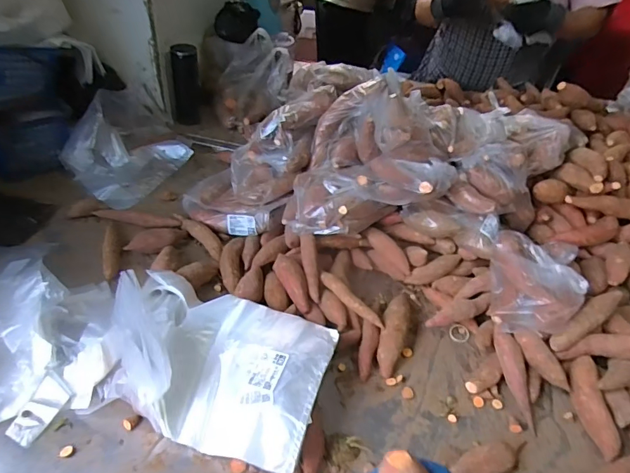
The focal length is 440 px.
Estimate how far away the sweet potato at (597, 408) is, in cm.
61.8
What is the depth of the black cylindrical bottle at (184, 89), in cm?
111.5
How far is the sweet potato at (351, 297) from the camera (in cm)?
71.0
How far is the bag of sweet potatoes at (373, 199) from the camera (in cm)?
74.5
